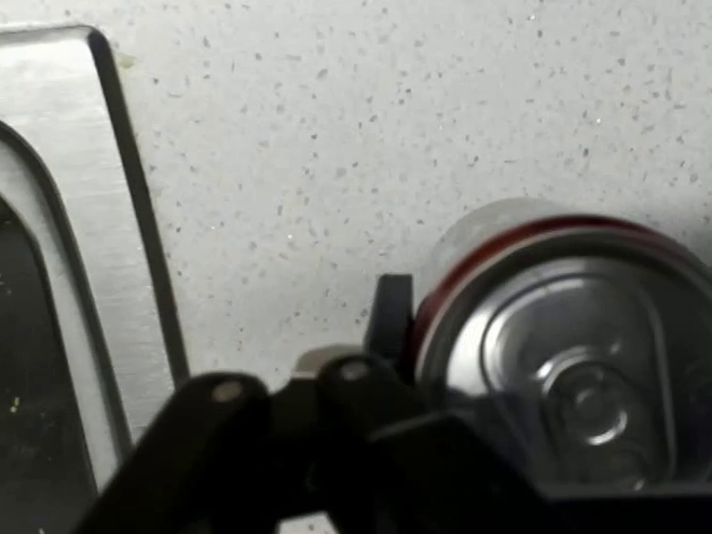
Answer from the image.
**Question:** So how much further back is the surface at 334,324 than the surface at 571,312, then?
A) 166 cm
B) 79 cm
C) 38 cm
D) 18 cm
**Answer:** D)

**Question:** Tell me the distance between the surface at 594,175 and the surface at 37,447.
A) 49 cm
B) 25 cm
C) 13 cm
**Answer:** B)

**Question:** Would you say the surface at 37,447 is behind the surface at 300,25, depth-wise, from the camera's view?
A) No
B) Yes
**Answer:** B)

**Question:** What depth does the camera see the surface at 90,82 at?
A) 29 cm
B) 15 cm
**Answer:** A)

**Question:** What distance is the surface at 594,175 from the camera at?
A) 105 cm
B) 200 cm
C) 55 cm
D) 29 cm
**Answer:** D)

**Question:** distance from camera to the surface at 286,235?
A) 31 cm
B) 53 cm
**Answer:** A)

